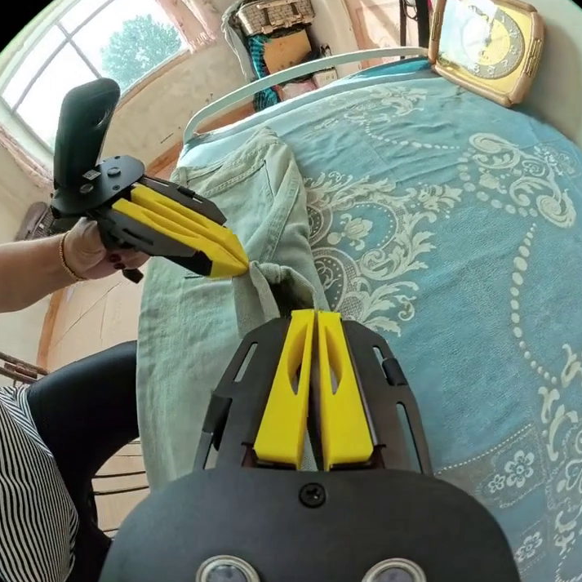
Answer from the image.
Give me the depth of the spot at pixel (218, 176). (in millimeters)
It's 426 millimeters away.

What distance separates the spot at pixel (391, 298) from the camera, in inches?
It's about 9.7 inches away.

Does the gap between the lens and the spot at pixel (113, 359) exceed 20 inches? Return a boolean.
False

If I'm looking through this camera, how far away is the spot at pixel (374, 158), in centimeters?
Roughly 36.2 centimeters from the viewpoint.

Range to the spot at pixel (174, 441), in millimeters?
Close to 230 millimeters.

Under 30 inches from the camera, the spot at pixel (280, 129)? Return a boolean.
True

